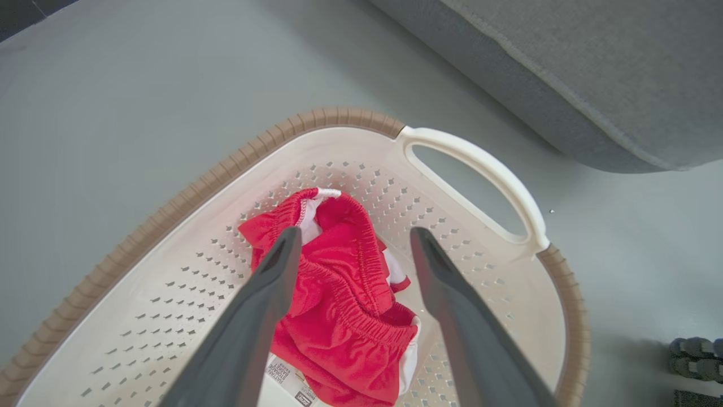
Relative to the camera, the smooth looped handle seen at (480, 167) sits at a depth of 16 centimeters.
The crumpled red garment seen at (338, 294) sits 20 centimeters from the camera.
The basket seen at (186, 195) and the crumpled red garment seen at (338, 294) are 12 centimeters apart.
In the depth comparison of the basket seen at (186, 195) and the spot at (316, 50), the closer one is the basket seen at (186, 195).
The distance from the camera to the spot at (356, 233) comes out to 22 centimeters.
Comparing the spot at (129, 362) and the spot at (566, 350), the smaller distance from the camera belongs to the spot at (566, 350).
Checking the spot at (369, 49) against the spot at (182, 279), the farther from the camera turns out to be the spot at (369, 49).
